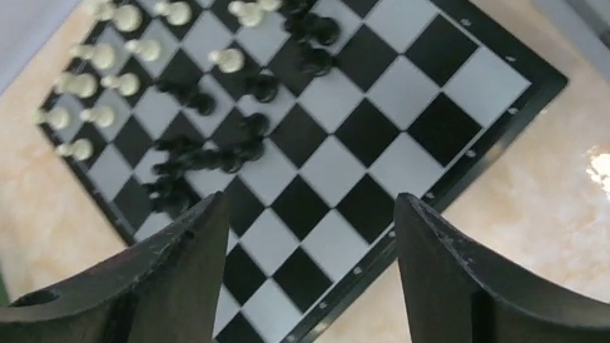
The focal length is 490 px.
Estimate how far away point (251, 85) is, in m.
0.31
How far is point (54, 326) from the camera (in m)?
0.05
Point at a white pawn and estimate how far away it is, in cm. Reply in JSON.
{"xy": [178, 13], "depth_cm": 34.1}
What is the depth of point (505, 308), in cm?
6.8
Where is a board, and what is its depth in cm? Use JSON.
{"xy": [431, 88], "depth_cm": 27.6}
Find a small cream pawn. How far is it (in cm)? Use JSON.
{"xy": [147, 50], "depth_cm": 34.8}
